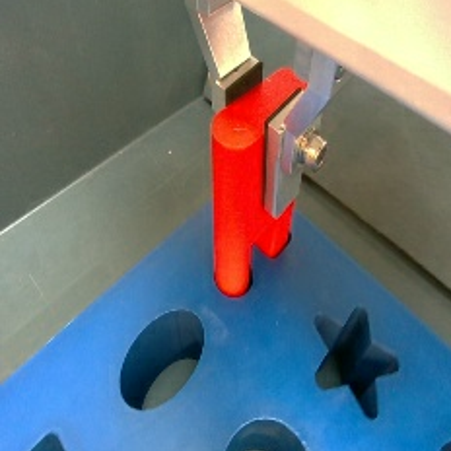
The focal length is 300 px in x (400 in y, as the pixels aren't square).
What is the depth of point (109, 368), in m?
0.146
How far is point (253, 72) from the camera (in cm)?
13.1
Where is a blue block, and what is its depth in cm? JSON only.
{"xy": [253, 385], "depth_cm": 14.7}
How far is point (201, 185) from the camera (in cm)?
28.3
